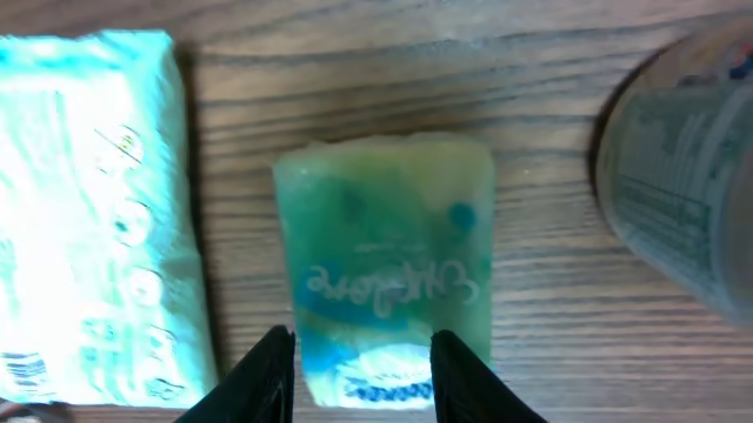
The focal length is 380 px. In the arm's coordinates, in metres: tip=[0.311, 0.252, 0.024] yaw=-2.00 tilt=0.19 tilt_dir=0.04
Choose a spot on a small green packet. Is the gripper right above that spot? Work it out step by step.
Small green packet: pixel (382, 259)
Where the gripper would land: (372, 344)
Offset right in the image: about 0.002 m
Offset up in the image: about 0.023 m
Image right, in the arm's axes = (cos(yaw), sin(yaw)) = (cos(-2.00), sin(-2.00)) = (-0.416, -0.909)
Image up, in the arm's axes = (-sin(yaw), cos(yaw)) = (0.909, -0.416)
Move = offset right * image right + offset up * image up = 0.002 * (-0.416, -0.909) + 0.023 * (0.909, -0.416) = (0.020, -0.011) m
Goal = tip + move = (0.311, 0.252) + (0.020, -0.011) = (0.331, 0.241) m
Distance to move = sqrt(0.020^2 + (-0.011)^2) = 0.023 m
Lined up (within 0.02 m)? 0.023 >= 0.02, so no
